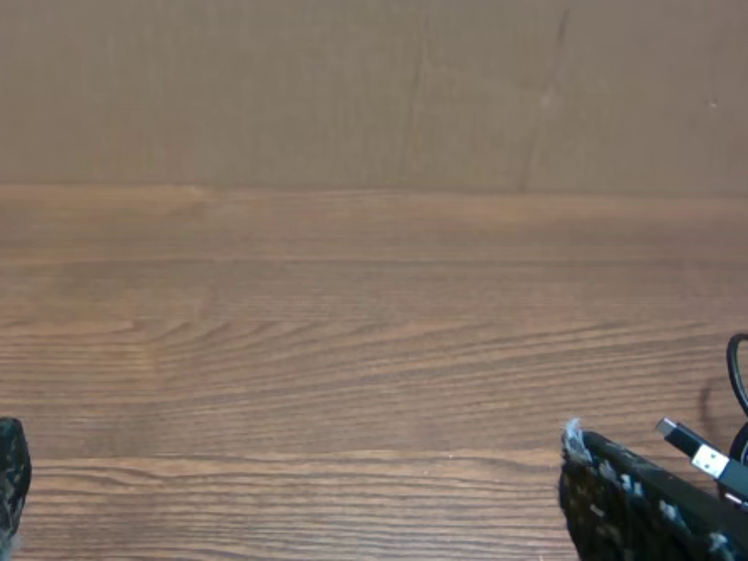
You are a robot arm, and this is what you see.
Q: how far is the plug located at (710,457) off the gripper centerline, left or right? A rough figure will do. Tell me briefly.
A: Close to 20 centimetres to the right.
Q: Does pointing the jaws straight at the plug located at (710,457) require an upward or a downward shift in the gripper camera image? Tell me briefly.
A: Down in the wrist-cam view.
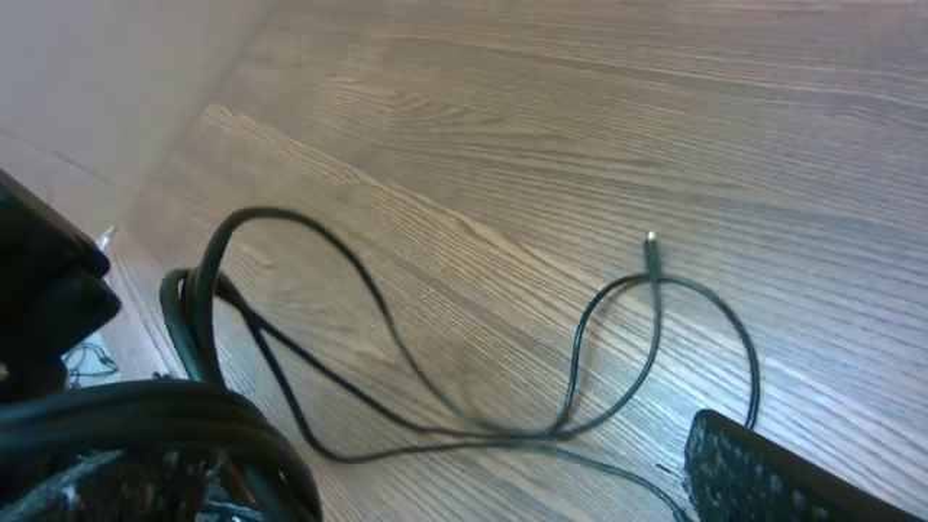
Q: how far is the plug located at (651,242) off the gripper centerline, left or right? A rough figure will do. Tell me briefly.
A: Close to 16 centimetres to the right.
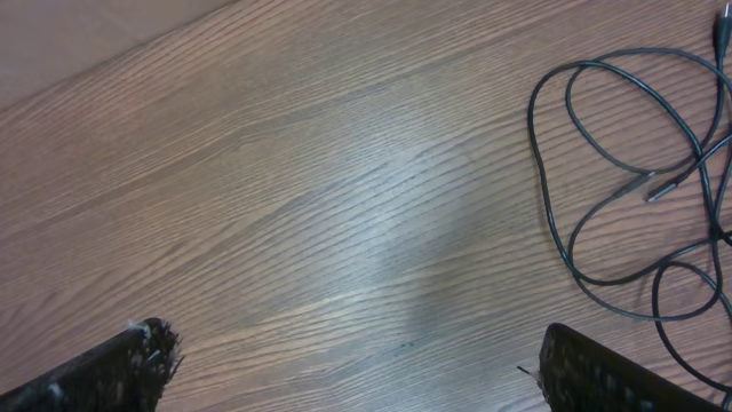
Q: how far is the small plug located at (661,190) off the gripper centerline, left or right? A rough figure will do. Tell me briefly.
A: Close to 30 centimetres to the right.
